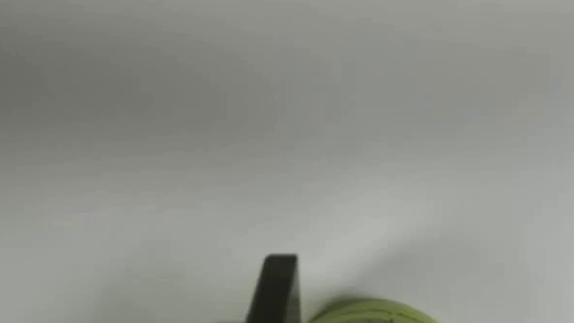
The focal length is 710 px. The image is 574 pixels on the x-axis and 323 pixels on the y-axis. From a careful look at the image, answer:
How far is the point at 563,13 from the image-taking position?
266mm

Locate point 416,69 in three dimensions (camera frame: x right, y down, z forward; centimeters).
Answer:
(5.1, -3.7, 27.9)

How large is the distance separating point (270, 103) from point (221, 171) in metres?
0.035

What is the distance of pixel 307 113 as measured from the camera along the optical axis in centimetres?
28.9

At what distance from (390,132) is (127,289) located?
13.1 cm

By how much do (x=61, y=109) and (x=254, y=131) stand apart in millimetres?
83

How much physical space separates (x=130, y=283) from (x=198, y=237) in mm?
37

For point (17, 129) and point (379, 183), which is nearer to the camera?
point (379, 183)

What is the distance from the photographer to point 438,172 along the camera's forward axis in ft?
0.920

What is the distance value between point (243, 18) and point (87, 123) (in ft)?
0.260

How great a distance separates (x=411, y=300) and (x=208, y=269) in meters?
0.086

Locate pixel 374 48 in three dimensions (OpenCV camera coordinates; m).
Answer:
(0.035, -0.045, 0.282)

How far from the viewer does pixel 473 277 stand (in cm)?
28.1

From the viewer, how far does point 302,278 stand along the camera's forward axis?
295 mm

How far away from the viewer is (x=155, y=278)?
1.008 feet

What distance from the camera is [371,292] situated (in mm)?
290

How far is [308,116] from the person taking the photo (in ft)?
0.949

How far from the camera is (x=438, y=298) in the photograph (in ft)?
0.934

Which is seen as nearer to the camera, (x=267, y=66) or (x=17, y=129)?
(x=267, y=66)

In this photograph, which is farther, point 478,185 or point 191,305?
point 191,305

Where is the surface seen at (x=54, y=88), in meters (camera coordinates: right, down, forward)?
(-0.096, -0.030, 0.309)
